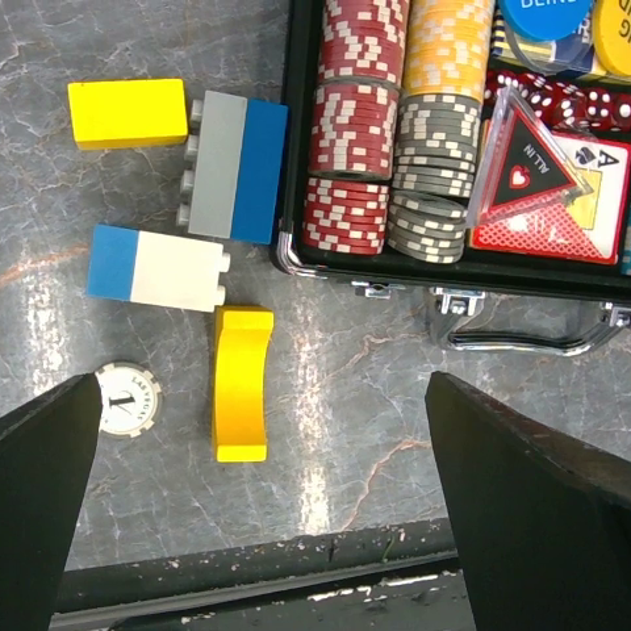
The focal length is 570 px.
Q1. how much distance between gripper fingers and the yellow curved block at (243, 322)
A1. 12.7 centimetres

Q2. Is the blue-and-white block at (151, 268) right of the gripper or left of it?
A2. Left

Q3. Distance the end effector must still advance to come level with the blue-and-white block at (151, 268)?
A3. 9.8 centimetres

